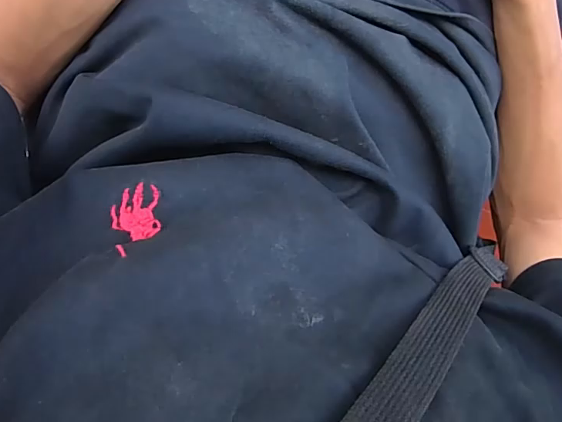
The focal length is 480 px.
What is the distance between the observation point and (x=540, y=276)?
11.71 inches

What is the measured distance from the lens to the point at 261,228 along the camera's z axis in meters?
0.186

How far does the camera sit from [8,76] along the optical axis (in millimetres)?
228

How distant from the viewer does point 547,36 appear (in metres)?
0.251

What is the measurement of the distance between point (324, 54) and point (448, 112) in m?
0.075

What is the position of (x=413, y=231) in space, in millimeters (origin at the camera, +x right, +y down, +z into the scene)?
(72, 12, 250)

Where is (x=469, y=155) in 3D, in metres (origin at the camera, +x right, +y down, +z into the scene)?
(0.106, -0.030, 0.250)

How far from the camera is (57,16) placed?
0.699 ft

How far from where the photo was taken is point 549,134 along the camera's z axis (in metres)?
0.295

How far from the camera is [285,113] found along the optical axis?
8.66 inches

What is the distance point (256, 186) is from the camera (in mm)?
205

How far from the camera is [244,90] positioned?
21.6 cm

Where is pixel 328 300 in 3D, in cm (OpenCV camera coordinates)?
(1.9, 3.7, 19.2)
